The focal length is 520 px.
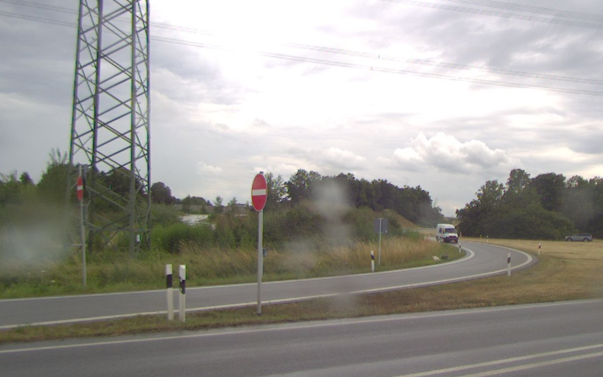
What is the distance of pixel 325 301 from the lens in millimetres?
12338

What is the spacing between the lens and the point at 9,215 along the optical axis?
156 feet

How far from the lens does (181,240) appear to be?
31688mm

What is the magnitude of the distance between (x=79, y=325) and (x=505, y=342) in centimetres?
685

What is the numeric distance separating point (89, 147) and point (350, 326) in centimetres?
2189

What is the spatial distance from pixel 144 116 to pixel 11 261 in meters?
10.2

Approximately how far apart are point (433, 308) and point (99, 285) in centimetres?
1116

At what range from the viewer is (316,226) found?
35996 millimetres

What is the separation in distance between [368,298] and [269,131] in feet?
17.0

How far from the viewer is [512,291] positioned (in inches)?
605

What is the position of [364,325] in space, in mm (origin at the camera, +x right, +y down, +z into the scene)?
(1101, 2300, 8799)

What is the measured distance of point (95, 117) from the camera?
24.7 metres

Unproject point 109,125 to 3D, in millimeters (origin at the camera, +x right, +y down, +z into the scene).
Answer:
(-9479, -2934, 27475)

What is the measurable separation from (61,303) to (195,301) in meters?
2.84

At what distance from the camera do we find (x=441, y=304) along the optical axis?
37.6 ft

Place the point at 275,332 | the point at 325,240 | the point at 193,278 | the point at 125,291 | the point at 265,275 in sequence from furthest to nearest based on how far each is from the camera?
the point at 325,240, the point at 265,275, the point at 193,278, the point at 125,291, the point at 275,332

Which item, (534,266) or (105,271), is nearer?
(105,271)

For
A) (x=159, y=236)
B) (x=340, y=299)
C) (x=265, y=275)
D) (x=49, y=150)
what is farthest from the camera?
(x=49, y=150)

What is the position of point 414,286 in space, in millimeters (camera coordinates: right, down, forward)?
(3569, 2965, 15866)

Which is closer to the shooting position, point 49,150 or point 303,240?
point 303,240

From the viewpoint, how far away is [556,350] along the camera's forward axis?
666 centimetres

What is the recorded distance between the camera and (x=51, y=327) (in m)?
8.36

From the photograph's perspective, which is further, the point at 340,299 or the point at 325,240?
the point at 325,240
